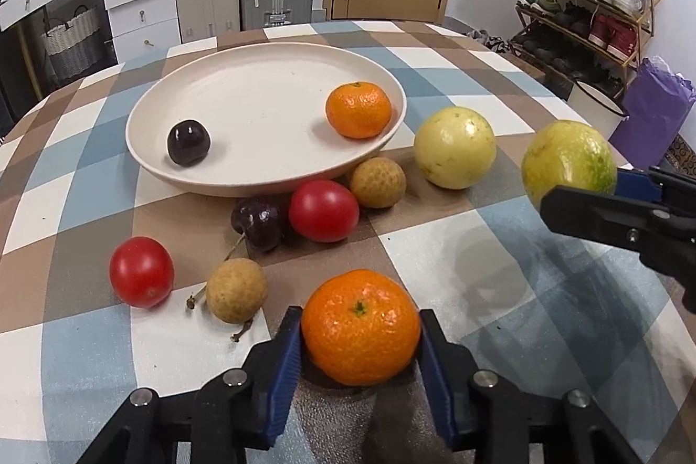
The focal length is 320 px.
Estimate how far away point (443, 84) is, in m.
0.300
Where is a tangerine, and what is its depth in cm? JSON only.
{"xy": [359, 111], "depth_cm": 18.9}
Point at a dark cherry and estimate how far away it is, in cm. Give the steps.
Position in the image: (257, 225)
Endpoints: (258, 197), (259, 252)
Span in the image = sqrt((259 - 258)^2 + (252 - 197)^2) = 55 px
Physical span: about 2.6 cm
Depth = focal length * physical span / span in the image = 320 * 2.6 / 55 = 15.1 cm
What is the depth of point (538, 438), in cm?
6.0
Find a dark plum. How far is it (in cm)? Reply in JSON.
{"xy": [188, 142], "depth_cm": 17.1}
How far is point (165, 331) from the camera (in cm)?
12.3
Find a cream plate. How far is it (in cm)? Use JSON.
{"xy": [264, 62], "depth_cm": 26.5}
